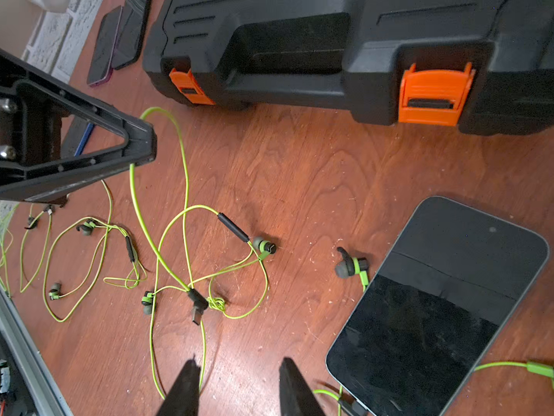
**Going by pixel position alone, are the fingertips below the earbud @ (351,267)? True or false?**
True

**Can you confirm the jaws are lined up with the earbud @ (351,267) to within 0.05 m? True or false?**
False

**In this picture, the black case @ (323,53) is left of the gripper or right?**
Right

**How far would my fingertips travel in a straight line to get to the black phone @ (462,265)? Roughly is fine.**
0.17 m

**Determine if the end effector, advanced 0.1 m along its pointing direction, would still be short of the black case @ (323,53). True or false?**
True

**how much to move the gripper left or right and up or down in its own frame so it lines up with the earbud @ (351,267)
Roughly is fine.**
Right by 0.08 m, then down by 0.03 m

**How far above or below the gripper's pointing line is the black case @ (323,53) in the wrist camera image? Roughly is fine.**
Up by 0.11 m

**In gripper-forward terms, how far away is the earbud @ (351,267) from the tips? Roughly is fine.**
0.10 m

